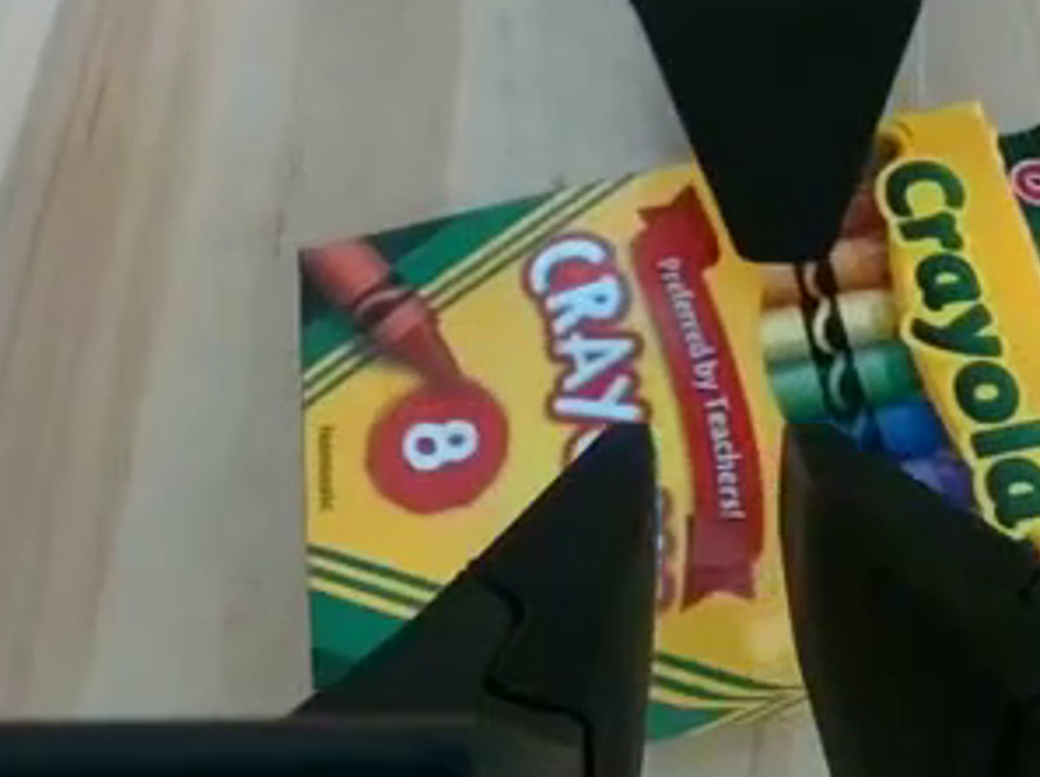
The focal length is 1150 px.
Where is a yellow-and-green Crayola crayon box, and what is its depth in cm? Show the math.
Pixel: (530, 320)
Edge pixels: (644, 176), (763, 713)
Span in the image = sqrt((763 - 644)^2 + (713 - 176)^2) = 550 px
True span: about 7.5 cm
Distance from the camera = focal length * true span / span in the image = 1150 * 7.5 / 550 = 15.7 cm
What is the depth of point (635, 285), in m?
0.160
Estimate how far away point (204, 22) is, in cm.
20.0
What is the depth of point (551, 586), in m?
0.072
